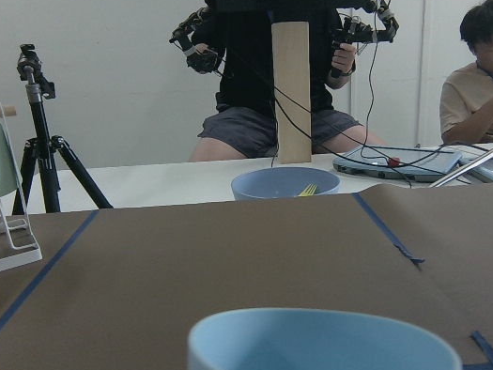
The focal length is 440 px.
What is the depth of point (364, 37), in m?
1.309
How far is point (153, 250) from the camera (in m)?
0.524
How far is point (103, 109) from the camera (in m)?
2.404
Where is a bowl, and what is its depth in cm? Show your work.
Location: (274, 181)
Opposite edges: (231, 185), (339, 178)
Size in the image = √((339 - 231)² + (185 - 178)²) = 108 px
True size ≈ 19.7 cm
Depth = focal length × true size / size in the image = 440 × 19.7 / 108 = 80.3 cm
